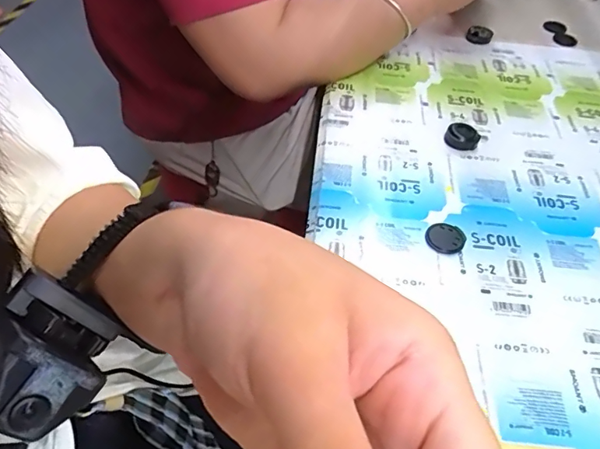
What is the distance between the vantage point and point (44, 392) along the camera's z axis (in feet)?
0.499

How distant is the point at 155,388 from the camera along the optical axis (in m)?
0.358

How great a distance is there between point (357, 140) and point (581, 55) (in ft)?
1.096

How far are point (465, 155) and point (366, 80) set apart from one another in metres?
0.143

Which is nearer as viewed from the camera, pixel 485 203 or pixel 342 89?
pixel 485 203

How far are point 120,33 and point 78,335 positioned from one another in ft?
1.843

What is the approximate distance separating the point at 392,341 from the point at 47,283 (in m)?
0.121

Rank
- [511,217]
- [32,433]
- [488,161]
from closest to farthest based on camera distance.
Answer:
[32,433] < [511,217] < [488,161]

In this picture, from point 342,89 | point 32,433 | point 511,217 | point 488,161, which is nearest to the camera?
point 32,433

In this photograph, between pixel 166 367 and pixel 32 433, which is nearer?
pixel 32 433

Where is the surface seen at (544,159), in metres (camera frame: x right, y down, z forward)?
(0.226, -0.060, 0.436)

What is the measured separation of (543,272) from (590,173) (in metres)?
0.136

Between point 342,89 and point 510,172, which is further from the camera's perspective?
point 342,89

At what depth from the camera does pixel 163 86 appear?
0.652 metres

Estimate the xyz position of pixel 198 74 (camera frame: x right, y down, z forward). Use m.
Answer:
(-0.133, -0.197, 0.631)

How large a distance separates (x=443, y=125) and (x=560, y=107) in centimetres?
13.8

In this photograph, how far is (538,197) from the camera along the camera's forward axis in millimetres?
405

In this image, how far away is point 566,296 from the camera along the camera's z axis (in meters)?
0.338

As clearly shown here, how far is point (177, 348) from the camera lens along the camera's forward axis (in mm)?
142

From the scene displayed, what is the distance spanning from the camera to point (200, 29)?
45.8cm

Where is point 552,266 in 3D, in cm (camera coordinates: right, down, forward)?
(19.2, 3.2, 35.7)

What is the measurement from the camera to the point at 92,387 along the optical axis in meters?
0.161

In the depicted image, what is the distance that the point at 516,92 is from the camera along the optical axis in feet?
1.681
